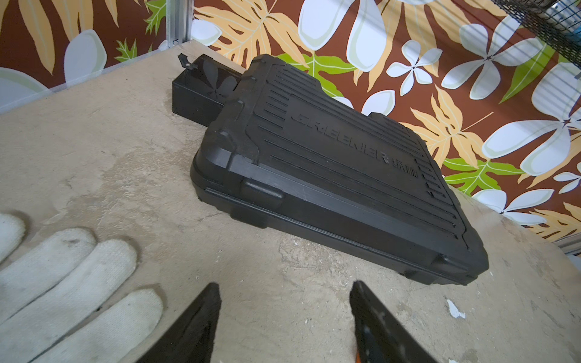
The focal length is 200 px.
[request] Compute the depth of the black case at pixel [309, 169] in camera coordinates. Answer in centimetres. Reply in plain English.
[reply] In this image, the depth of the black case at pixel [309, 169] is roughly 21 centimeters.
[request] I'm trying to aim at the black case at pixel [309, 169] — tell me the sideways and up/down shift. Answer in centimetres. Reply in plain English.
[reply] Relative to where the gripper currently aims, the black case at pixel [309, 169] lies 2 centimeters to the right and 0 centimeters up.
